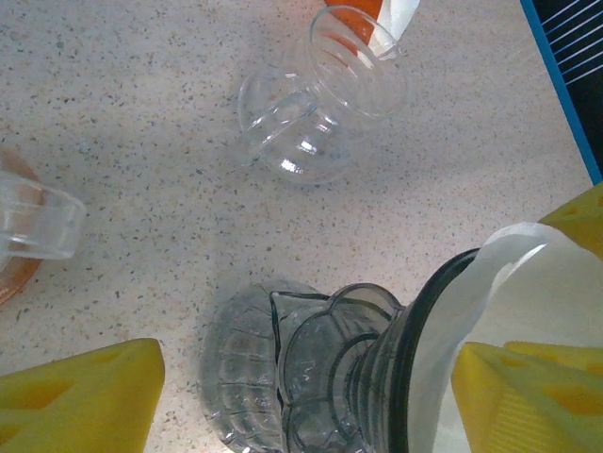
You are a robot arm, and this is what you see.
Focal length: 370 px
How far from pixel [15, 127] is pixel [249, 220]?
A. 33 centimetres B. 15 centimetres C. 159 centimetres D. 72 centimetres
B. 15 centimetres
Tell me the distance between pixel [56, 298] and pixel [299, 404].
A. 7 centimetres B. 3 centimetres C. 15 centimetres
C. 15 centimetres
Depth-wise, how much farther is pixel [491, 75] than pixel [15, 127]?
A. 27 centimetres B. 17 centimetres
A. 27 centimetres
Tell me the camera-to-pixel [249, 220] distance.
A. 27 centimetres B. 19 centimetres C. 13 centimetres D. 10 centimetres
A. 27 centimetres
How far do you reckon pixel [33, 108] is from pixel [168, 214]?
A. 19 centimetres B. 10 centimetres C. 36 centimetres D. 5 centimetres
B. 10 centimetres
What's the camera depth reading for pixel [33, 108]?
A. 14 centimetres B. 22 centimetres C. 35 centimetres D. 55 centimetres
B. 22 centimetres
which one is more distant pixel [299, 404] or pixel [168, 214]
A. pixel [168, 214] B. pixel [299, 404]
A. pixel [168, 214]
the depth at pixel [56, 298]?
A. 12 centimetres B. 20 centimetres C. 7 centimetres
B. 20 centimetres
